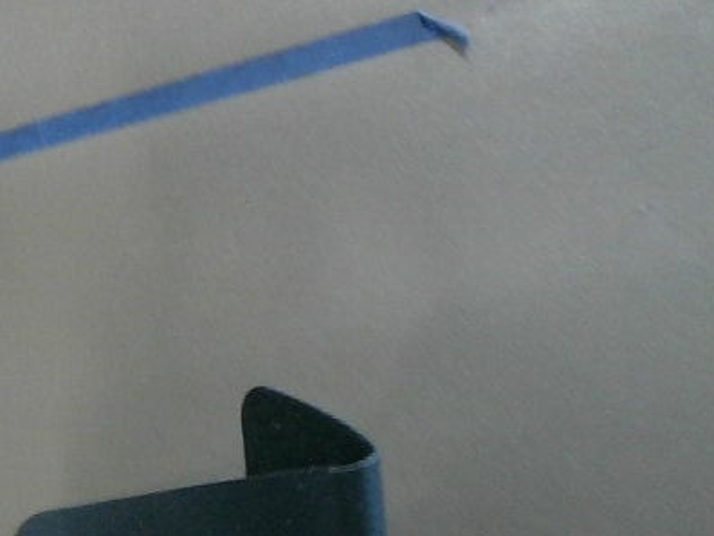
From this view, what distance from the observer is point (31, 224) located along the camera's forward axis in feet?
0.809

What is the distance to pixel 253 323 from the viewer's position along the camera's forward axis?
22.7cm

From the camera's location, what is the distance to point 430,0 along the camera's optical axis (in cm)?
23.6

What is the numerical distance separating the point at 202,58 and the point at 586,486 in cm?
15.8

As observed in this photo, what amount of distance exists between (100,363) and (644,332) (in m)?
0.147

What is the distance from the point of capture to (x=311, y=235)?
0.226 meters

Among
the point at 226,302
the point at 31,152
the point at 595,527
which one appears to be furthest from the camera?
the point at 31,152

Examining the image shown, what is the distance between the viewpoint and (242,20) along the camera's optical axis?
244mm

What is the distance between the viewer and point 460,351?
0.712 feet

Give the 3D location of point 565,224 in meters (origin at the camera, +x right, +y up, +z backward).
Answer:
(0.053, 0.011, -0.216)

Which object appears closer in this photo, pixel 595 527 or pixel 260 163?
pixel 595 527

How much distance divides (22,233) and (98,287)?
0.032 metres

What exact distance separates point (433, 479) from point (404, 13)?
0.128m

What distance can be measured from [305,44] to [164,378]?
0.103 metres

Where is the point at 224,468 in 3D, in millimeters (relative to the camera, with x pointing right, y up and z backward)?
(-36, -55, -224)

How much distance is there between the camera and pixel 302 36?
0.787ft

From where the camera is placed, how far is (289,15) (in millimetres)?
241

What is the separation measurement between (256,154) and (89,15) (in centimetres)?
7.4

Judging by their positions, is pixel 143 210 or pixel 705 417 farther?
pixel 143 210

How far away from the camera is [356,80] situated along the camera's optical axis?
9.22 inches

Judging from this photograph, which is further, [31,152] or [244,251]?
[31,152]

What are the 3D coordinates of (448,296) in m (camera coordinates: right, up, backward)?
(0.023, -0.008, -0.218)

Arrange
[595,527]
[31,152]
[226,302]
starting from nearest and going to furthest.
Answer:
[595,527], [226,302], [31,152]
